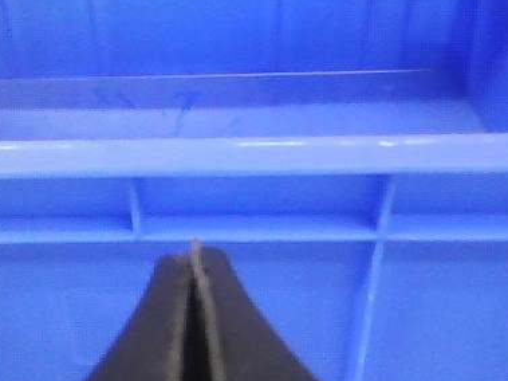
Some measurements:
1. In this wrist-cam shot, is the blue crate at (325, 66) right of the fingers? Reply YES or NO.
YES
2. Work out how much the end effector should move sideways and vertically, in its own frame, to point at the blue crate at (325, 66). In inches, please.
right by 4.2 inches, down by 2.7 inches
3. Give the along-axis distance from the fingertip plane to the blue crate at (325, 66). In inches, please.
15.5 inches
